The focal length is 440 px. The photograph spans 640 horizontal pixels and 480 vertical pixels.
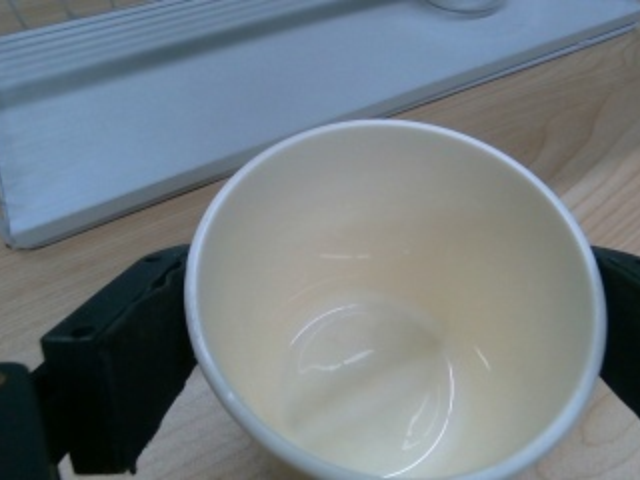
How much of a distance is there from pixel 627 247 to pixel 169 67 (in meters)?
0.251

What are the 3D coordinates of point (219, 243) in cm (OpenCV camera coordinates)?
(-2.0, 0.1, 8.8)

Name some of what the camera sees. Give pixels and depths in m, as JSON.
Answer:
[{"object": "cup", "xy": [395, 299], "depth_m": 0.130}]

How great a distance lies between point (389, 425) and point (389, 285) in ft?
0.126

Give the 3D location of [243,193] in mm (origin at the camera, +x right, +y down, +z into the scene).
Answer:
(-16, -10, 91)

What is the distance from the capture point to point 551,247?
87mm

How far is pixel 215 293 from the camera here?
87 mm

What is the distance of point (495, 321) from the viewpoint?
0.100 meters

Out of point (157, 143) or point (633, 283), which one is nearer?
point (633, 283)

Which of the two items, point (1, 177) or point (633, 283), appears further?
point (1, 177)

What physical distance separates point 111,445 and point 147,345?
15 millimetres

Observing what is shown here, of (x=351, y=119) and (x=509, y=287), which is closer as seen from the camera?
(x=509, y=287)

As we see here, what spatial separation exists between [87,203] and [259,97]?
9.8cm

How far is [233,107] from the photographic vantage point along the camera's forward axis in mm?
225

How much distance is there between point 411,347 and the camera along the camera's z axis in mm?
124

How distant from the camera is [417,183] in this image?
10.4 centimetres

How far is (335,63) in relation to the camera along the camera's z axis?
9.62 inches

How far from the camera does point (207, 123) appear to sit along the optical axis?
219 millimetres
